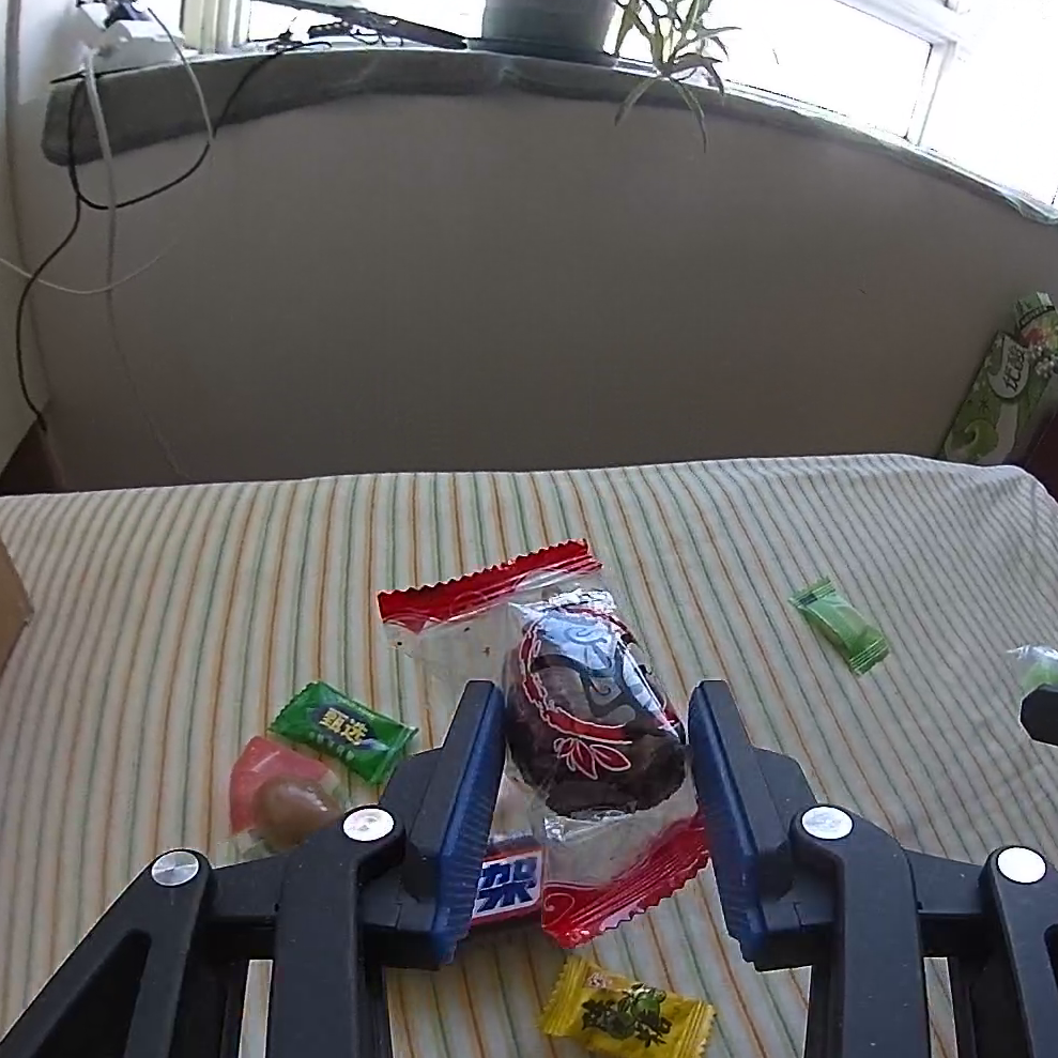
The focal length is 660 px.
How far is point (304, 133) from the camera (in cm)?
43.4
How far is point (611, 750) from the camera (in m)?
0.103
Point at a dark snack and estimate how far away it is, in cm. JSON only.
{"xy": [595, 738], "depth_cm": 10.4}
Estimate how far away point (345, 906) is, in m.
0.060
